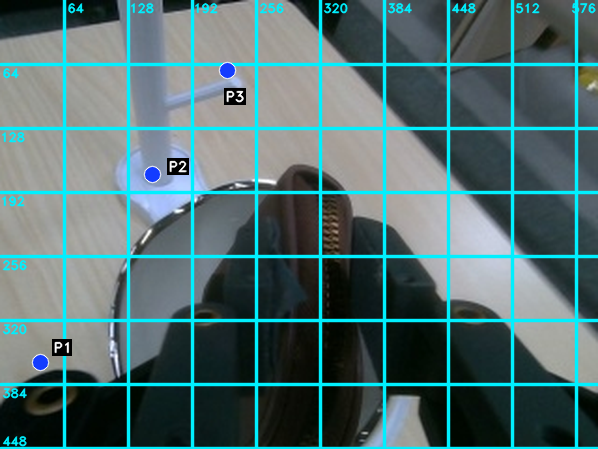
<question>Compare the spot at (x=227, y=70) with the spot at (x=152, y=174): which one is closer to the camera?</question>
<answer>spot at (x=152, y=174)</answer>
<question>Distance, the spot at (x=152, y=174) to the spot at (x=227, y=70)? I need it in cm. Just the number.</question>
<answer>15.7</answer>
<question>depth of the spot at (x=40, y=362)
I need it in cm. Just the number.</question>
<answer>21.8</answer>
